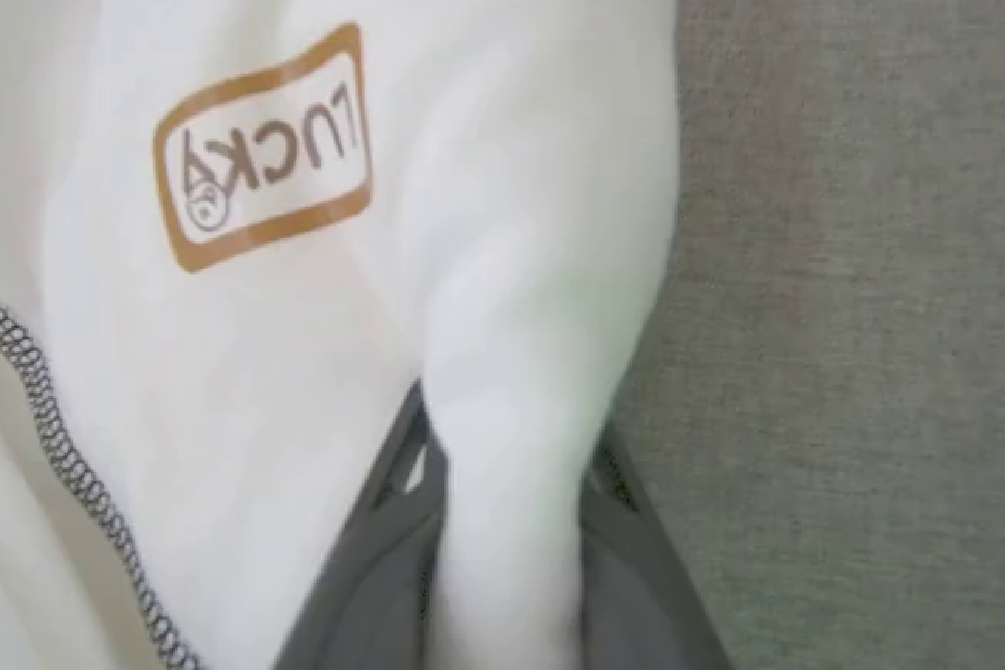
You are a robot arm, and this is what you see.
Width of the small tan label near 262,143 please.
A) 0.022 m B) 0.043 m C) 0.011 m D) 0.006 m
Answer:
A
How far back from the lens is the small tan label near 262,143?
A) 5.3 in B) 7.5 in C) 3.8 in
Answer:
C
